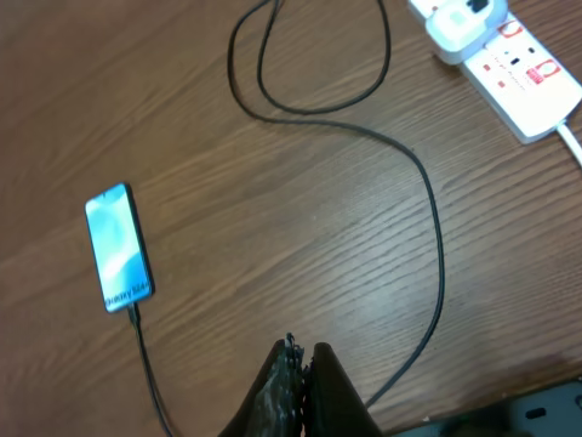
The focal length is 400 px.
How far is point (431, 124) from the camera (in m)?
0.411
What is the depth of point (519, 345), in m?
0.354
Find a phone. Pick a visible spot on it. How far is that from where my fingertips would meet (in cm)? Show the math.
Where the fingertips would meet: pixel (309, 361), depth: about 9.5 cm
Phone: pixel (110, 211), depth: about 52.2 cm
Forward = object depth - fingertip depth = 52.2 - 9.5 = 42.7 cm
Right of the fingertips: about -26.6 cm
Down from the fingertips: about -4.1 cm
Total distance = sqrt(forward^2 + right^2 + down^2) = sqrt(42.7^2 + (-26.6)^2 + (-4.1)^2) = 50.5 cm
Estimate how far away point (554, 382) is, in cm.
33.2
